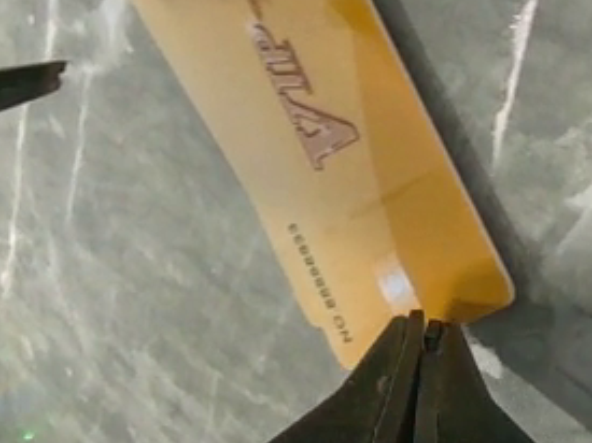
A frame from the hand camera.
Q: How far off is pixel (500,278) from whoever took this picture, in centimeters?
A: approximately 14 cm
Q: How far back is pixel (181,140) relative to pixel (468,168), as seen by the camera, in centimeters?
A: approximately 7 cm
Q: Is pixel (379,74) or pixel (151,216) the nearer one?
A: pixel (379,74)
